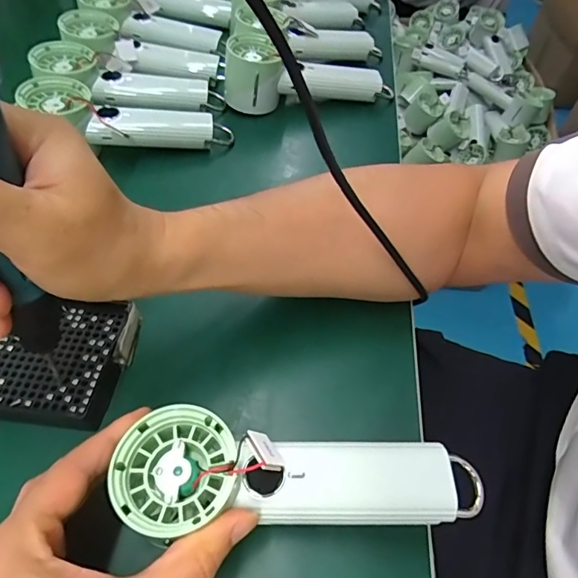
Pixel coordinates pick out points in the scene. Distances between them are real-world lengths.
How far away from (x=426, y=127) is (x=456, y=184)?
76.8cm

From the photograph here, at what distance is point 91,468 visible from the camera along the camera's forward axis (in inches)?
8.45

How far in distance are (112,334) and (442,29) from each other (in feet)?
4.316

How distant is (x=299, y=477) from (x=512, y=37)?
4.274ft

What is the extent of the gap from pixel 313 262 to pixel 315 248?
1.0 cm

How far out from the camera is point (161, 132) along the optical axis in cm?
43.8

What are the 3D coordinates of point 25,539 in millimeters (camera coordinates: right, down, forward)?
(-106, 101, 179)

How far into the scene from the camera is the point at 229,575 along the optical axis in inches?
9.58

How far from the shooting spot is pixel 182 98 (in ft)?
1.568

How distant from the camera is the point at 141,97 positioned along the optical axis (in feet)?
1.547

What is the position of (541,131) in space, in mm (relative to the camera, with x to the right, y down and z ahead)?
(568, -355, 1006)

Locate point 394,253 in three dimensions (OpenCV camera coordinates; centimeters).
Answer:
(6.8, -2.3, 28.7)

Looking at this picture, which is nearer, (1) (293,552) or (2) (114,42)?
(1) (293,552)

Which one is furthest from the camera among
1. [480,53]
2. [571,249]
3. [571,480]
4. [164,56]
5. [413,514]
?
[480,53]

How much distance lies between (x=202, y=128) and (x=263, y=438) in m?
0.327

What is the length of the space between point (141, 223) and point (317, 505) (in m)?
0.168

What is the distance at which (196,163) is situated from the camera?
0.470 m

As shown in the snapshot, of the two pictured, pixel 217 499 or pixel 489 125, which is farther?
pixel 489 125

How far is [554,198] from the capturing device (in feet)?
0.831

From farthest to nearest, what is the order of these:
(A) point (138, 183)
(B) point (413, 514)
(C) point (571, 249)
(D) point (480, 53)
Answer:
(D) point (480, 53), (A) point (138, 183), (C) point (571, 249), (B) point (413, 514)

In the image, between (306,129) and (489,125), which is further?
(489,125)

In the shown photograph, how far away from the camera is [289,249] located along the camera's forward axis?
0.269m

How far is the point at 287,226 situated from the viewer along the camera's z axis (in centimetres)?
26.8
